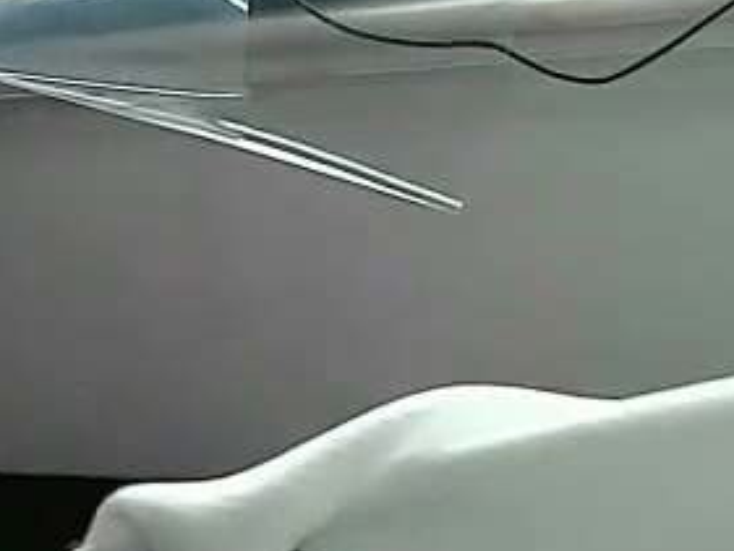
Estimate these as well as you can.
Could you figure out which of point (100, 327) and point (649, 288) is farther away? Point (100, 327).
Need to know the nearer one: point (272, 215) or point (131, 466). Point (272, 215).
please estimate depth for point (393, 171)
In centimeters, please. Approx. 64.8 cm.
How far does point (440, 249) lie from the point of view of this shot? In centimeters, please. Approx. 66.7 cm.
